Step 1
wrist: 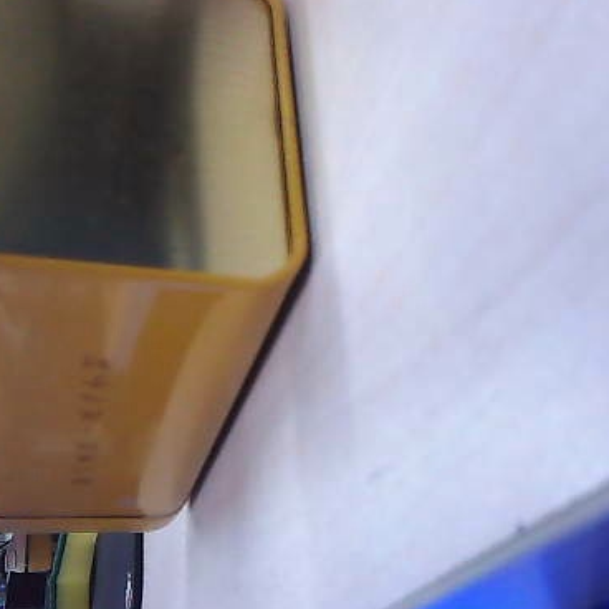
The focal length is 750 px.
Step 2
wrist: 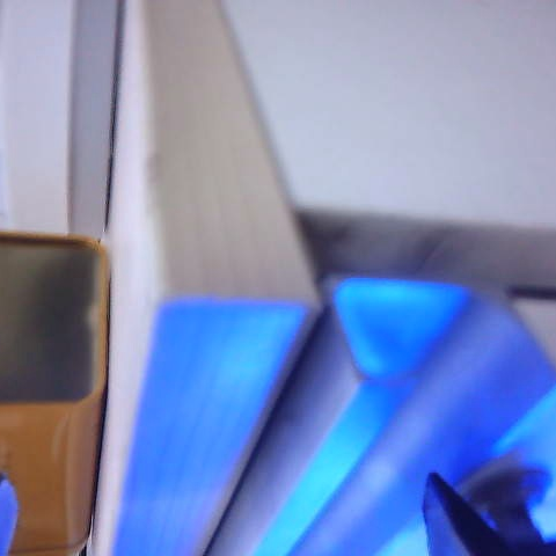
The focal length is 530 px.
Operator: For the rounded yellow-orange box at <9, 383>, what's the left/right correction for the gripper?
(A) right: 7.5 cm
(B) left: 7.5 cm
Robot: B
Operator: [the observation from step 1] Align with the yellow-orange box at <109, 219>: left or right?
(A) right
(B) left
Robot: B
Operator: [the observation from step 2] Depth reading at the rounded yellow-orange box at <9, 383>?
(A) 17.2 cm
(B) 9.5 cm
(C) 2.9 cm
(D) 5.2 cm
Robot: A
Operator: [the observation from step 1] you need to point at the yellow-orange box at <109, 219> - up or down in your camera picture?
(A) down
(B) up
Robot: B
